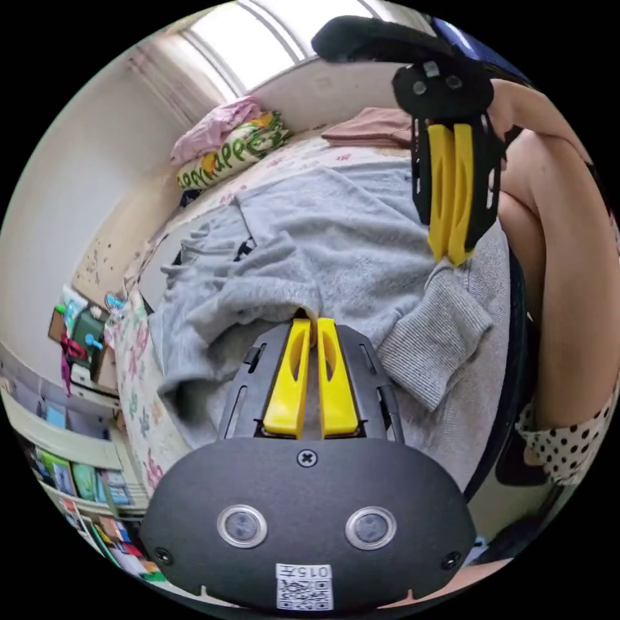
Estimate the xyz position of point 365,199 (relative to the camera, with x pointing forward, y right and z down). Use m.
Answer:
(0.314, 0.104, -0.239)

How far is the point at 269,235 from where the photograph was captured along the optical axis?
0.360 metres

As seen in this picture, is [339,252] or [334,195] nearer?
[339,252]

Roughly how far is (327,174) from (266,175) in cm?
56.6

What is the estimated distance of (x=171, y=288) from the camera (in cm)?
51.2

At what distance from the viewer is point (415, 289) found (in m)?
0.206

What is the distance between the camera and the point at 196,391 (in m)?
0.281

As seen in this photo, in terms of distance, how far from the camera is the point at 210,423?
244mm

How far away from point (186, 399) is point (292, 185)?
2.002 ft

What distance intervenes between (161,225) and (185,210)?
618 mm

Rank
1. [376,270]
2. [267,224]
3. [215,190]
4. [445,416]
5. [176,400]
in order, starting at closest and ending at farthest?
[445,416] < [376,270] < [176,400] < [267,224] < [215,190]

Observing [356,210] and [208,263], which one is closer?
[356,210]

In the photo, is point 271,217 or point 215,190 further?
point 215,190

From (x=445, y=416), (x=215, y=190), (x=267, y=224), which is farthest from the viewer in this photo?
(x=215, y=190)

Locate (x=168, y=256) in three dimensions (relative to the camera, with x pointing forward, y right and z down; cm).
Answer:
(79.4, -82.2, -34.7)

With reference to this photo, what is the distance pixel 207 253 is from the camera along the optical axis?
0.489 metres

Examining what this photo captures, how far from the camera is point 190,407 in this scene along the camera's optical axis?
273 mm

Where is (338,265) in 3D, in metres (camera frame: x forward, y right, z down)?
(0.261, 0.036, -0.077)

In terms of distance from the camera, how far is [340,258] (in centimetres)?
26.4

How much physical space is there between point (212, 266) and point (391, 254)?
0.424m

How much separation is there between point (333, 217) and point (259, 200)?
33.2 centimetres

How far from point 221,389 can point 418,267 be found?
0.341 meters

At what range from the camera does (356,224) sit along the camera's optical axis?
27.8cm
